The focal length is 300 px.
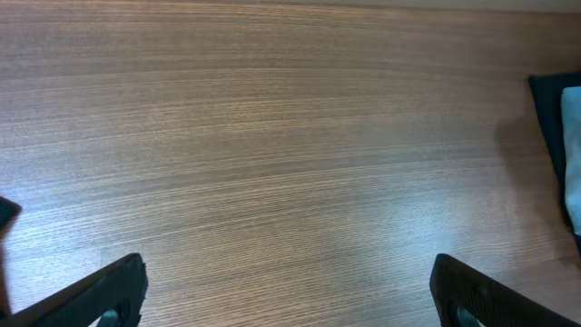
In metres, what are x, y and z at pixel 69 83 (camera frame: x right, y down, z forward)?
(-0.236, -0.086, 0.310)

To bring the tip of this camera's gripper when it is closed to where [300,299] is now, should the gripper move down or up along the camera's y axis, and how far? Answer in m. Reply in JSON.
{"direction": "down", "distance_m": 0.107}

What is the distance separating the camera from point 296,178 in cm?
33.8

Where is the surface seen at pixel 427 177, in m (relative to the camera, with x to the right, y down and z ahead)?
(0.174, 0.017, 0.376)

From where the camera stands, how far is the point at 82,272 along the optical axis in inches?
10.66

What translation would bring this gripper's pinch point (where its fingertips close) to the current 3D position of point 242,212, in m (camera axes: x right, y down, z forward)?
(-0.051, 0.018, 0.221)

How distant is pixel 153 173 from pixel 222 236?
0.098 meters

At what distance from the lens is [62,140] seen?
0.968ft

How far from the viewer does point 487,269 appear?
36.2 centimetres

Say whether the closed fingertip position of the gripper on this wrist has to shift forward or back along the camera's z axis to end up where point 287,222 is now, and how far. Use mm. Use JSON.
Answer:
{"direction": "forward", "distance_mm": 228}

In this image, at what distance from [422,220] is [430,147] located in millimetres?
98

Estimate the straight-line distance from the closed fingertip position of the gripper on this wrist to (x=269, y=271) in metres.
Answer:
0.226

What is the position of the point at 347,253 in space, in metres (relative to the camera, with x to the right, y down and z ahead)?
(0.063, 0.100, 0.329)

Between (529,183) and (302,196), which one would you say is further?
(529,183)

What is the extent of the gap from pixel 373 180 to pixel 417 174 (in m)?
0.062

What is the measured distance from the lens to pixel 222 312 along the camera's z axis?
28.7 centimetres

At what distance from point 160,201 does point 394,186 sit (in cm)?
26.8

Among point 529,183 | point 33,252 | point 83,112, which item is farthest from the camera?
point 529,183

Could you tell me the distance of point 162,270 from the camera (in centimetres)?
28.6

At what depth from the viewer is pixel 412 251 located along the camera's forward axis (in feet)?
1.135

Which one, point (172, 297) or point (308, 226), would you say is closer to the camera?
point (172, 297)

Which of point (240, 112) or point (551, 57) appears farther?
point (551, 57)

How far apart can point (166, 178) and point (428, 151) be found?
321 millimetres

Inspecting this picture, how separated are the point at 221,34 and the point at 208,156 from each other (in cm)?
15.7

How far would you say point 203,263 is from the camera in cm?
29.5

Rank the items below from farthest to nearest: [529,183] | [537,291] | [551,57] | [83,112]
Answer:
[551,57]
[529,183]
[537,291]
[83,112]

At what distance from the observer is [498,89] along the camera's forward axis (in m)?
0.441
